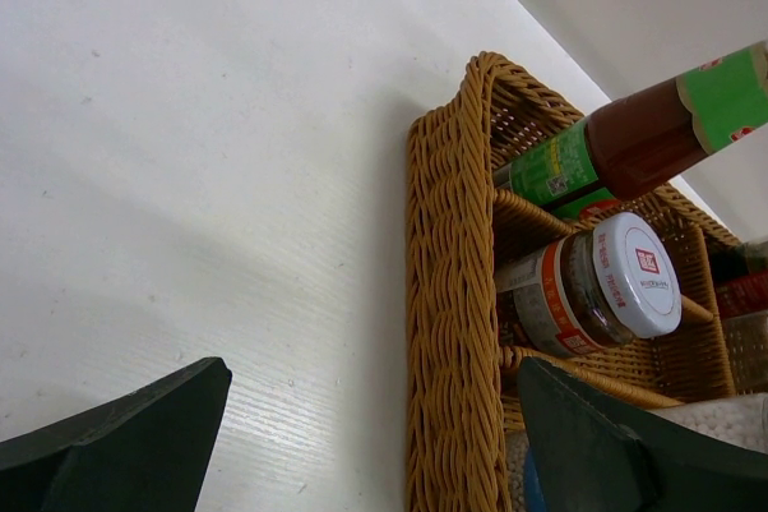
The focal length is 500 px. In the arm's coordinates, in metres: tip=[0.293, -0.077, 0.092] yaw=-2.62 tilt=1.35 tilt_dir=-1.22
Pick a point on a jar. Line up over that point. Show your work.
Jar: at (600, 287)
Going straight down, the gripper lands at: (257, 413)
Offset right in the picture ≈ 0.117 m
Offset up in the picture ≈ 0.056 m
Picture right, in the arm's axes = (cos(yaw), sin(yaw)) = (cos(-2.62), sin(-2.62)) = (-0.867, -0.498)
Picture up, in the arm's axes = (-sin(yaw), cos(yaw)) = (0.498, -0.867)
Move = offset right · picture right + offset up · picture up = 0.117 · (-0.867, -0.498) + 0.056 · (0.498, -0.867) = (-0.074, -0.107) m
New position = tip + move = (0.293, -0.077) + (-0.074, -0.107) = (0.219, -0.184) m
Length of the move = √((-0.074)² + (-0.107)²) = 0.130 m
Lined up to begin with (within 0.02 m)? 0.130 ≥ 0.02, so no
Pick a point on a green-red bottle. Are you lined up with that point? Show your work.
Green-red bottle: at (638, 134)
Going straight down, the gripper lands at: (257, 413)
Offset right in the picture ≈ 0.131 m
Offset up in the picture ≈ 0.134 m
Picture right, in the arm's axes = (cos(yaw), sin(yaw)) = (cos(-2.62), sin(-2.62)) = (-0.867, -0.498)
Picture up, in the arm's axes = (-sin(yaw), cos(yaw)) = (0.498, -0.867)
Move = offset right · picture right + offset up · picture up = 0.131 · (-0.867, -0.498) + 0.134 · (0.498, -0.867) = (-0.047, -0.181) m
New position = tip + move = (0.293, -0.077) + (-0.047, -0.181) = (0.246, -0.258) m
Length of the move = √((-0.047)² + (-0.181)²) = 0.187 m
Lined up (within 0.02 m)? 0.187 ≥ 0.02, so no
